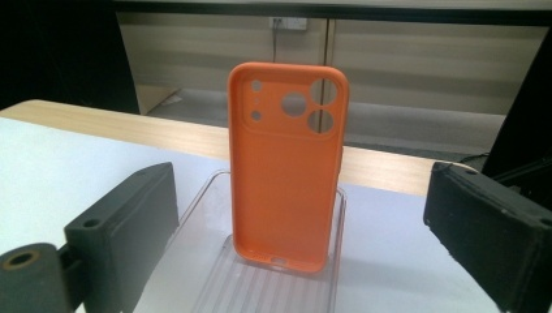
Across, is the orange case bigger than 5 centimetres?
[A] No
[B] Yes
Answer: B
